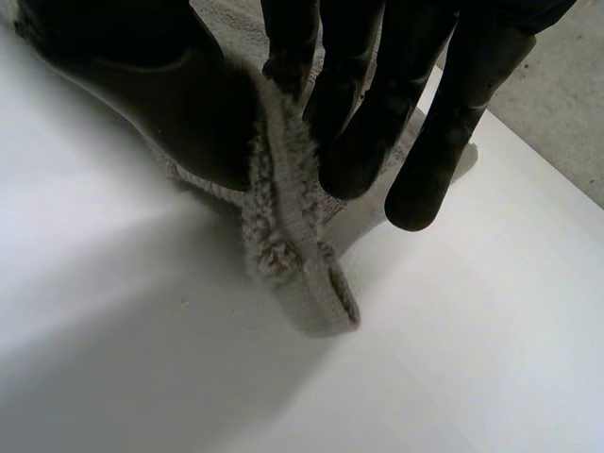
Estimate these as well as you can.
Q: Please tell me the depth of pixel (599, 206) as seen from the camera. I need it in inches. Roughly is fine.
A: About 21 inches from the camera.
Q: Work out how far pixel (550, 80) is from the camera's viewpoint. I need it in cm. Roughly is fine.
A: 54 centimeters, roughly.
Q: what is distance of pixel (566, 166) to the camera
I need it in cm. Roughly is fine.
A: Estimated at 55 centimeters.
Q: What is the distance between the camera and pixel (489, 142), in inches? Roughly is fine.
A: It's roughly 19 inches from the lens.
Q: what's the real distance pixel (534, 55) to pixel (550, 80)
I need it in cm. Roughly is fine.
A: About 4 centimeters apart.
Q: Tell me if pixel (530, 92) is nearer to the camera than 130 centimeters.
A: yes
